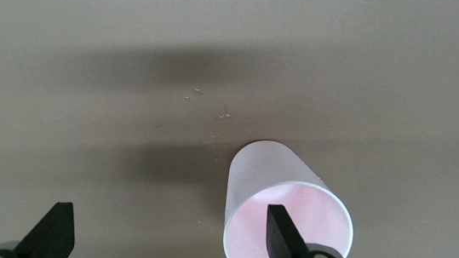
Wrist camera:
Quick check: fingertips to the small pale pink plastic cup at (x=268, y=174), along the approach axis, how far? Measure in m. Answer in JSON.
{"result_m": 0.036}

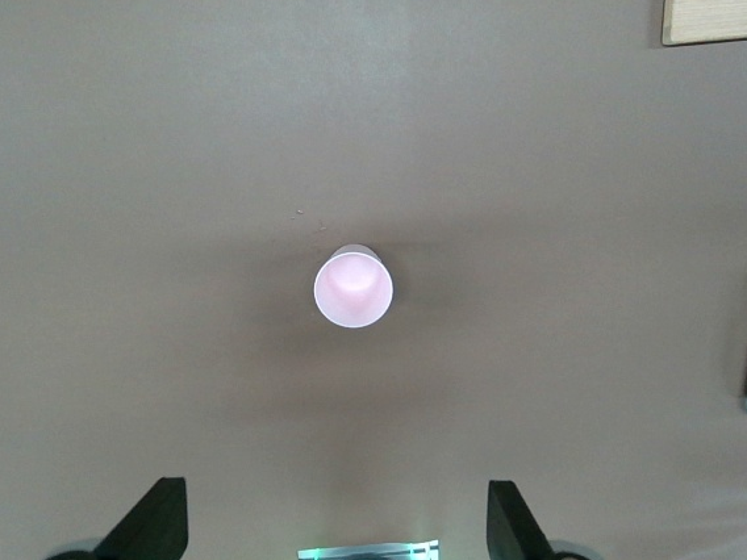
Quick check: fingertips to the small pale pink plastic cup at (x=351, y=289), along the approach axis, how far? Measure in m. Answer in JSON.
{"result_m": 0.382}

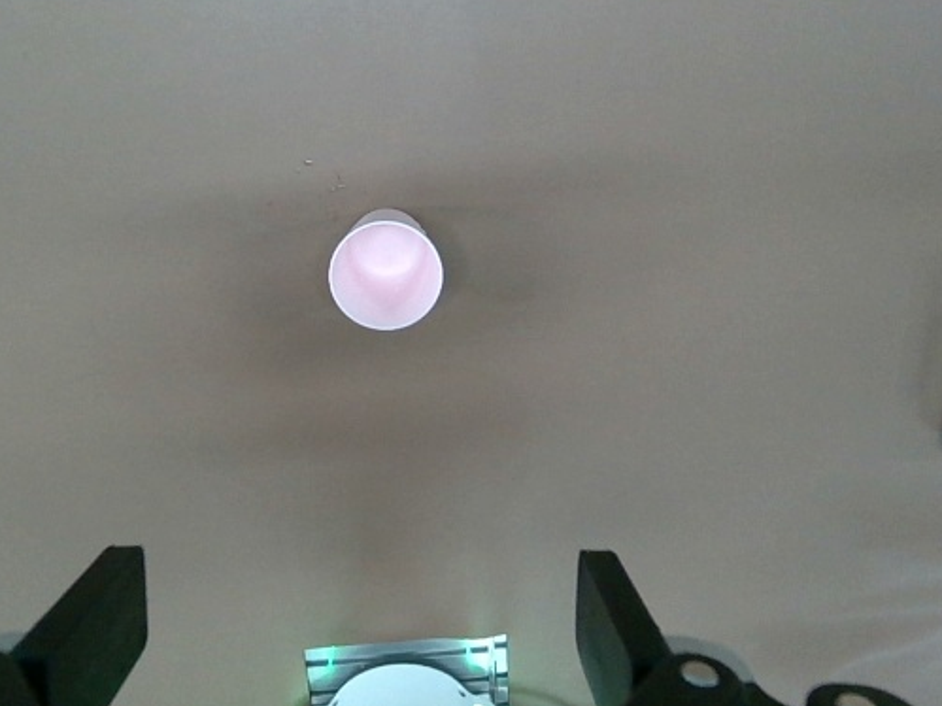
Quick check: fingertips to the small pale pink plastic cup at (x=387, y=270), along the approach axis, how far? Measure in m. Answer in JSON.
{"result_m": 0.369}

